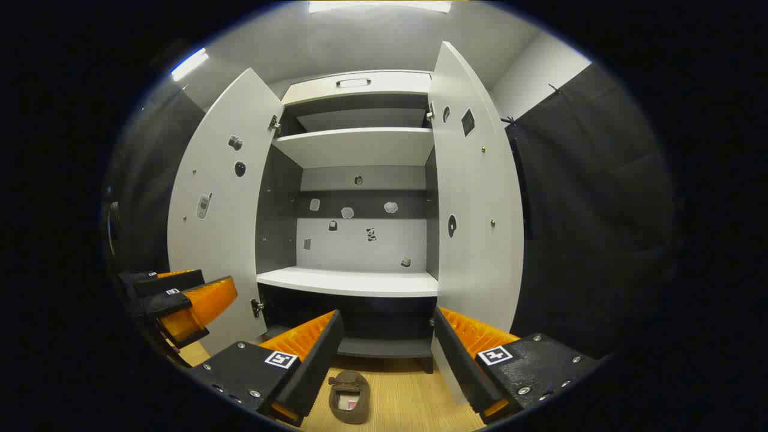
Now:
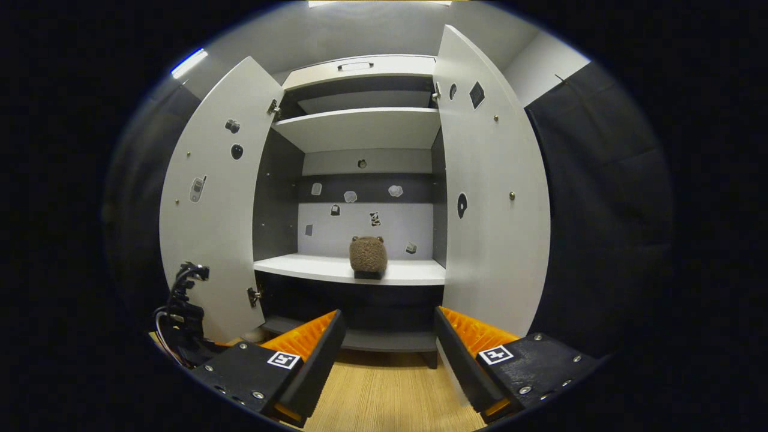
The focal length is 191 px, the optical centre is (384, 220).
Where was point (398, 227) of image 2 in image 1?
[393, 242]
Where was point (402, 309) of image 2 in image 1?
[393, 315]
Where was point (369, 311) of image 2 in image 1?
[365, 317]
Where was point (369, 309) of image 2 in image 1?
[364, 315]
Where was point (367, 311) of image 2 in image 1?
[363, 317]
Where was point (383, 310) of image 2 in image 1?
[377, 316]
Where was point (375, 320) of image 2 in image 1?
[370, 324]
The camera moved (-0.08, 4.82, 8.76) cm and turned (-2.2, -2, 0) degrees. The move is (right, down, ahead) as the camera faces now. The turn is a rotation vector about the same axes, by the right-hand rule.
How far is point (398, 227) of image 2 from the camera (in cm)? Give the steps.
Same point in image 1: (393, 242)
Lens distortion: small
Corrected for the turn = (393, 242) rotated by (2.2, 2, 0) degrees = (400, 235)
Disparity in y = 235 - 227 = 8 px, too small to triangulate
Depth by eye ~ 58.1 cm
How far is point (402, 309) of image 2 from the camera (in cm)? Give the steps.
Same point in image 1: (393, 315)
Lens distortion: too large to triangulate
Depth by eye ~ 53.0 cm
